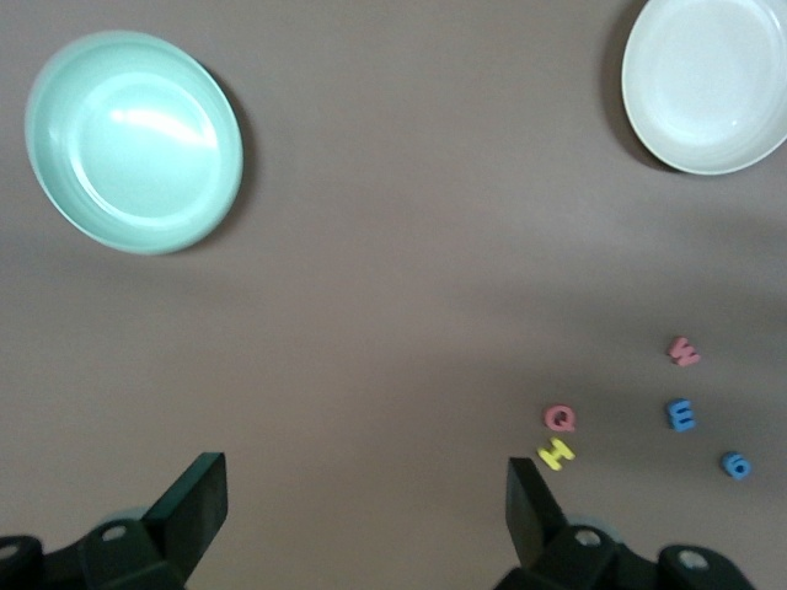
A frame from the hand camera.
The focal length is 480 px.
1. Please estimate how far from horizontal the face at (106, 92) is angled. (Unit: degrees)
8 deg
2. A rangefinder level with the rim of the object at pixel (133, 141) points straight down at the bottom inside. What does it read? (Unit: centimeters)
2.1cm
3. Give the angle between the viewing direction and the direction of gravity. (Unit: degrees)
12 deg
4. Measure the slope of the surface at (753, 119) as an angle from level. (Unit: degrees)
12 deg
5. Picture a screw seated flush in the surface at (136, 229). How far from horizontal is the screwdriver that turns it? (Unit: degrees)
63 deg
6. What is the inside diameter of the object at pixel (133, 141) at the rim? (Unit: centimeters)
19.1cm
